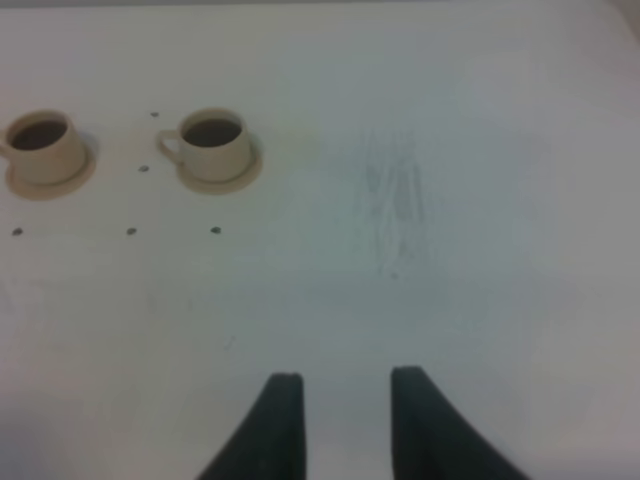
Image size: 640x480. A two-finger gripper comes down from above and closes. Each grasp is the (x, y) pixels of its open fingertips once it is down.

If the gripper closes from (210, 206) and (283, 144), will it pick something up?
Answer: No

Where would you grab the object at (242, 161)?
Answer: [[159, 158], [266, 153]]

